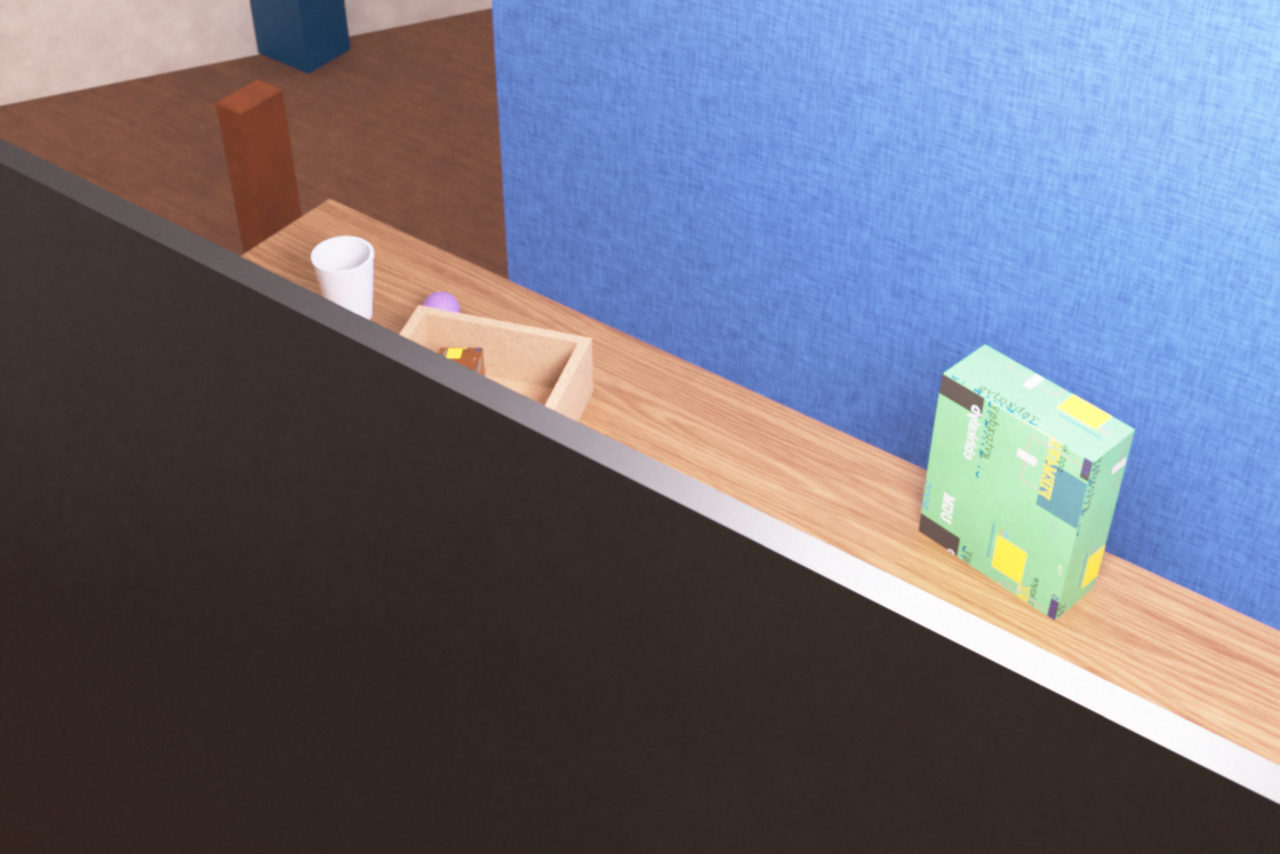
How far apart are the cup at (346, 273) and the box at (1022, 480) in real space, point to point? Approximately 0.79 m.
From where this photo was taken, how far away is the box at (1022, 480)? Approximately 1.57 m.
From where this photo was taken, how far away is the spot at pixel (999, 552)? Approximately 1.65 m.
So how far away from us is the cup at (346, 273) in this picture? Approximately 1.91 m.
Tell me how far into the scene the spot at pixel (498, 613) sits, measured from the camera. Approximately 1.09 m.
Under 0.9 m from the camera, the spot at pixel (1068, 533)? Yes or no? No.
